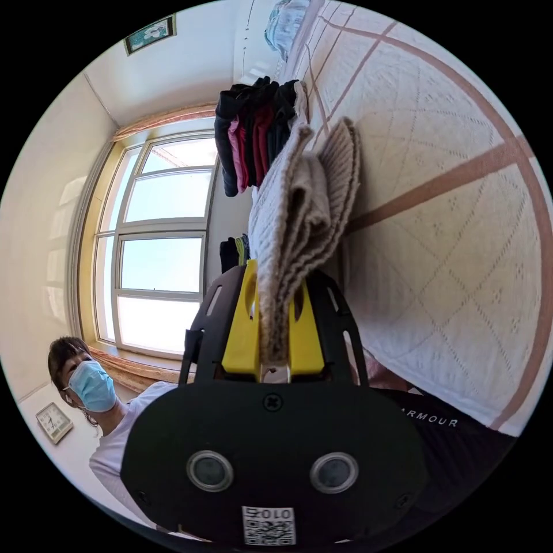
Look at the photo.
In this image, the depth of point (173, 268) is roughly 5.2ft.
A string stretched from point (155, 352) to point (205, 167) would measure 7.4ft.
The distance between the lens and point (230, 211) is 5.3ft.
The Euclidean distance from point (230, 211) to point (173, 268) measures 2.9ft.
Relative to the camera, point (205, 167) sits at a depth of 5.2ft.
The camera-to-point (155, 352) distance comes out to 4.6ft.
